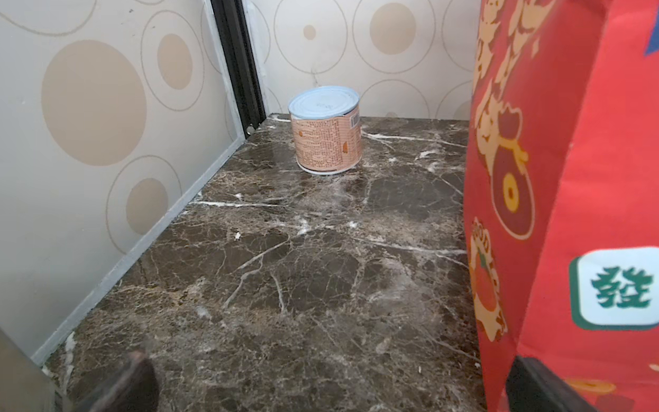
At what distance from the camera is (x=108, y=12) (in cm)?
31.8

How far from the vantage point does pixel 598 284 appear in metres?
0.12

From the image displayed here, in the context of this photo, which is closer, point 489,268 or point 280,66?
point 489,268

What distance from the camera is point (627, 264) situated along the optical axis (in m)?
0.11

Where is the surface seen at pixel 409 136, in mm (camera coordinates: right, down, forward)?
(95, -79, 417)

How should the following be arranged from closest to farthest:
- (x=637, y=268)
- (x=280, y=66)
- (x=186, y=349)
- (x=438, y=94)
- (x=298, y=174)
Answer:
(x=637, y=268) < (x=186, y=349) < (x=298, y=174) < (x=438, y=94) < (x=280, y=66)

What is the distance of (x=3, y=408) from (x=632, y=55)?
253 mm

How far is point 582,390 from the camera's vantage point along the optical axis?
14.4 cm

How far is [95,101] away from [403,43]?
1.140ft

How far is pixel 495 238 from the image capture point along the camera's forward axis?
16.1cm

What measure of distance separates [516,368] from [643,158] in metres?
0.06

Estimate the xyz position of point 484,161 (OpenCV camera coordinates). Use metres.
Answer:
(0.076, -0.021, 0.172)

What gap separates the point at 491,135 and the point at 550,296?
0.230 ft

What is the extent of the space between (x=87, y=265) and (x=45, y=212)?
0.203ft

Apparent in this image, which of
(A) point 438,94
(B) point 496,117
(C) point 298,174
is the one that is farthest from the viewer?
(A) point 438,94

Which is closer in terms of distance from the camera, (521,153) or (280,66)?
(521,153)

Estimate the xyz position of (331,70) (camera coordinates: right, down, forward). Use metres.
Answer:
(0.004, -0.179, 0.488)

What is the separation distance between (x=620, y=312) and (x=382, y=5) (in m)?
0.41

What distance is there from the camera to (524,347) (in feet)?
0.45

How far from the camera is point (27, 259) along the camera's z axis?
0.929 feet

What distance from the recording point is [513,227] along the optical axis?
139 millimetres

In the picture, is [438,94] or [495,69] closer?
[495,69]

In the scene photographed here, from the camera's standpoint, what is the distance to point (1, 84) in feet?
0.82
